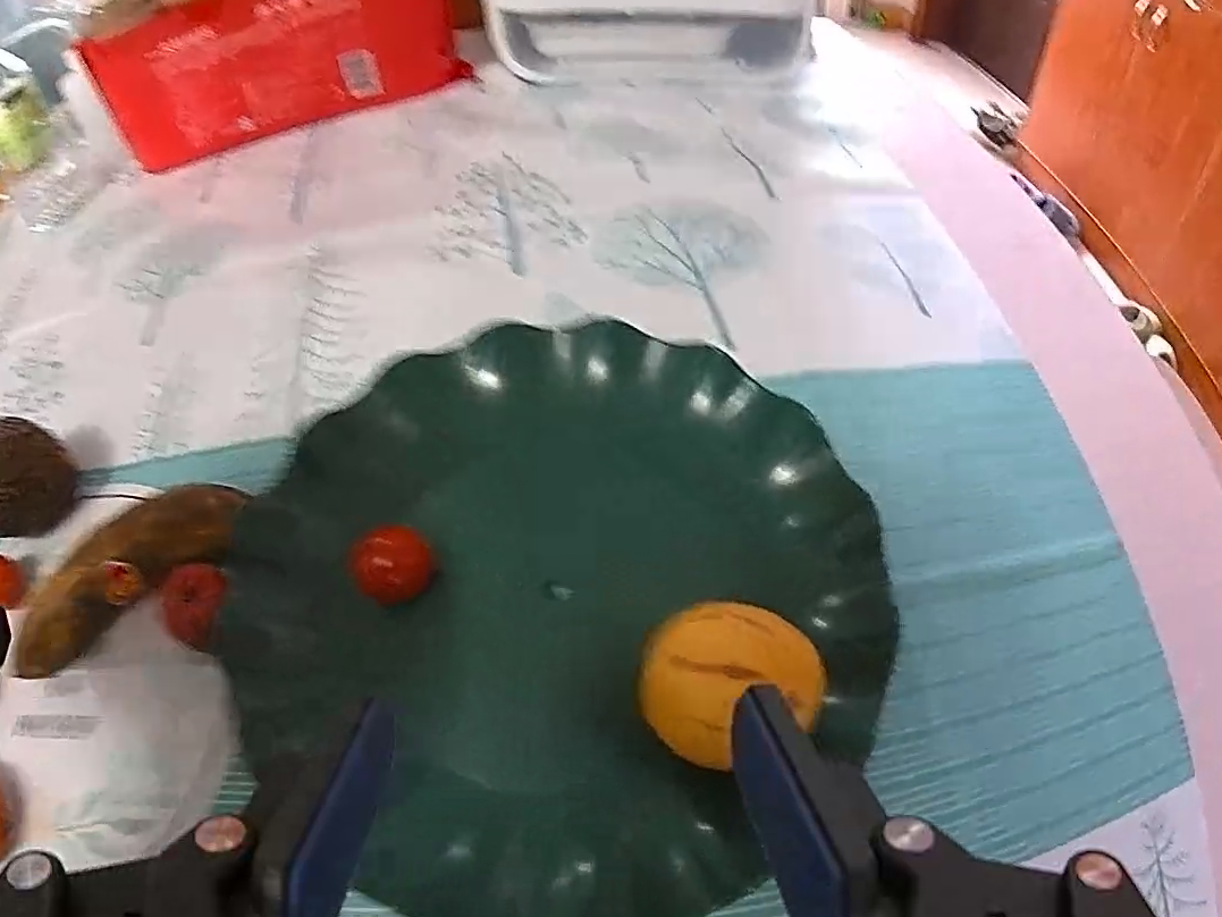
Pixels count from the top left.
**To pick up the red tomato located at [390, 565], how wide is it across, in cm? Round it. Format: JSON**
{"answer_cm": 3}

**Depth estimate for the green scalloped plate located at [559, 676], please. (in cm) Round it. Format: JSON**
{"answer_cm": 23}

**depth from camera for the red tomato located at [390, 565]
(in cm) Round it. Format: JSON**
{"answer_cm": 24}

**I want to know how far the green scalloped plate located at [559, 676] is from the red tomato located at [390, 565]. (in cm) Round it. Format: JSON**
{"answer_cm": 7}

